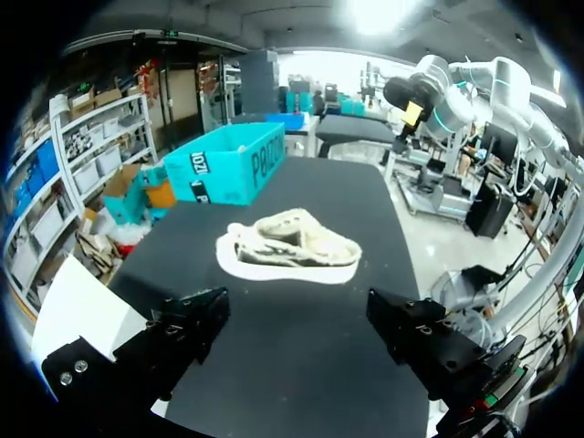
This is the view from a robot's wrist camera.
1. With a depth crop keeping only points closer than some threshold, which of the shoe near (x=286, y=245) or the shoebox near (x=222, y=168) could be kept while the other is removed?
the shoe
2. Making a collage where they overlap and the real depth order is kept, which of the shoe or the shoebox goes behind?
the shoebox
